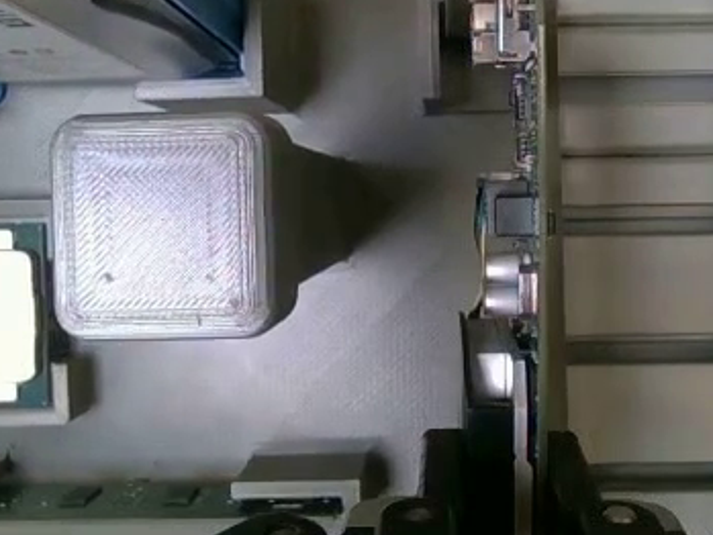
**Question:** does the card at (509, 223) exceed 6 cm in distance from the camera
**Answer:** Yes

**Question:** Find out if the point at (654, 435) is farther than 30 cm from the camera
**Answer:** No

**Question:** Where along the depth axis is the point at (25, 109), counting from the camera (centimetres)? Leave out the unit.
**Answer:** 24.6

**Question:** Order the point at (268, 521) and the point at (417, 76) by distance to the camera: which is closest?
**Answer:** point at (268, 521)

**Question:** Checking: how far is the point at (280, 29) from my camera right now (centimetres)? Leave out the unit.
**Answer:** 21.6

**Question:** The point at (374, 213) or the point at (542, 15): which one is nearer the camera?
**Answer:** point at (542, 15)

**Question:** What is the Euclidean distance between the point at (542, 15) and the card at (509, 223) (centimetres)? Leave out the unit.
**Answer:** 4.0

